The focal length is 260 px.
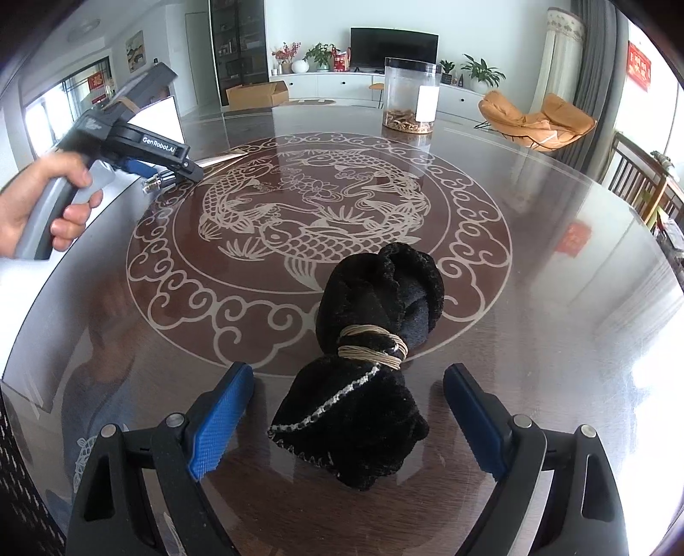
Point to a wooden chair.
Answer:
[641,188]

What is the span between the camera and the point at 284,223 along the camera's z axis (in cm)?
19.6

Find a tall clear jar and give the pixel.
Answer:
[411, 96]

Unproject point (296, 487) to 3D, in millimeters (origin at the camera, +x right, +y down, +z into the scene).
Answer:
(-22, 85, 89)

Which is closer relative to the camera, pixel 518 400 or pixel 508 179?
pixel 518 400

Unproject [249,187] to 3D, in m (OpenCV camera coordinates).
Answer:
(-0.096, -0.101, 0.234)

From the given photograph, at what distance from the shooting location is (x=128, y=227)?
209 millimetres

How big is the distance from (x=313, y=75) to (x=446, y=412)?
3.36m

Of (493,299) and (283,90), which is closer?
(493,299)

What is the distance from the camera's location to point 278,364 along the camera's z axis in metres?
0.13

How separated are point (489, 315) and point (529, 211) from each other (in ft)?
0.54

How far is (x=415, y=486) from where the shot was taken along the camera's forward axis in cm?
8.8

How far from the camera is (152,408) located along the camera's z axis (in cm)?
10.5

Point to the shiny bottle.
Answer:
(157, 185)

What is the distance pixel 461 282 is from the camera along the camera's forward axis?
0.524 ft

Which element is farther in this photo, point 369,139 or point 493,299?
point 369,139

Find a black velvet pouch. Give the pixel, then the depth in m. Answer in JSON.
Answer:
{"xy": [368, 368], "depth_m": 0.083}

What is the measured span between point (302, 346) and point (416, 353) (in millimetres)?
59

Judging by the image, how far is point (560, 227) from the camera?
0.688 ft

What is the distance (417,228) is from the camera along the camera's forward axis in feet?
0.63

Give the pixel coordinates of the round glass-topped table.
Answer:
(556, 257)

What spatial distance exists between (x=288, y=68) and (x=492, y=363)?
3.68 m
